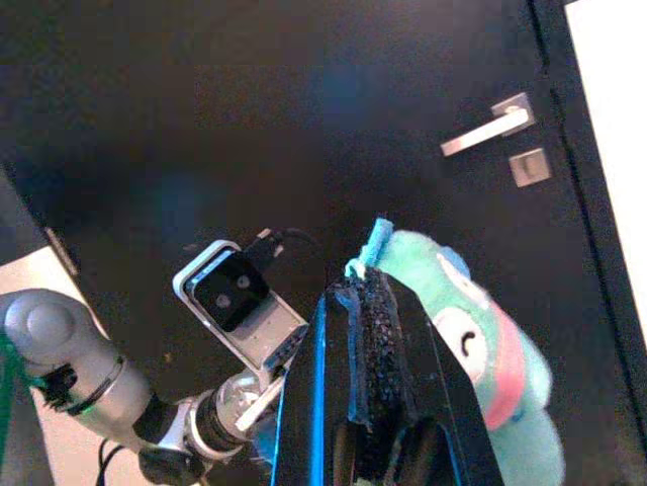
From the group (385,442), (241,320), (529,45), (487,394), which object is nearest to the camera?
(385,442)

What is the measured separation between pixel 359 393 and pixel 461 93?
0.600 m

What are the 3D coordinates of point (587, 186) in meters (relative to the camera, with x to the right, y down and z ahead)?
(0.385, -0.074, 0.597)

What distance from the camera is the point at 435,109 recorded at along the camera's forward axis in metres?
0.604

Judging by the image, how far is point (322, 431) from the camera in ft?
0.213

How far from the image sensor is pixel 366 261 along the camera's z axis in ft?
0.403

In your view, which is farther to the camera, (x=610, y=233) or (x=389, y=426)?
(x=610, y=233)

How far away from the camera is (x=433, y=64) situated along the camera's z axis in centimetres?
58.0

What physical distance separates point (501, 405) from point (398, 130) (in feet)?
1.821

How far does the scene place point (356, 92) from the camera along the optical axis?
623 millimetres

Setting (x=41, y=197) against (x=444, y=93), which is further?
(x=41, y=197)

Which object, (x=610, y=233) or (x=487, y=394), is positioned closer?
(x=487, y=394)

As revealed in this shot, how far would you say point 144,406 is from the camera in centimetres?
35.7

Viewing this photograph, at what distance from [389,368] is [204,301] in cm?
19.3

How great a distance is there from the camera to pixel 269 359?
0.828ft

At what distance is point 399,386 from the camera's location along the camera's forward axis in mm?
71

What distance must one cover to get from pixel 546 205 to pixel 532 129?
119 mm

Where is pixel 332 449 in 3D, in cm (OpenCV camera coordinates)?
(0.1, 3.3, 6.3)

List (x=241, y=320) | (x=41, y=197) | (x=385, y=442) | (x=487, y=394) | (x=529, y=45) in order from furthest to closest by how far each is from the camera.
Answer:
(x=41, y=197) → (x=529, y=45) → (x=241, y=320) → (x=487, y=394) → (x=385, y=442)

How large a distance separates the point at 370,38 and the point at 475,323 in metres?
0.565

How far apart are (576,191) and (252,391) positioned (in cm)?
55.6

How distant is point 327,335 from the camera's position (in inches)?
3.14

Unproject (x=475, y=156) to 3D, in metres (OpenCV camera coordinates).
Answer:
(0.227, -0.121, 0.614)
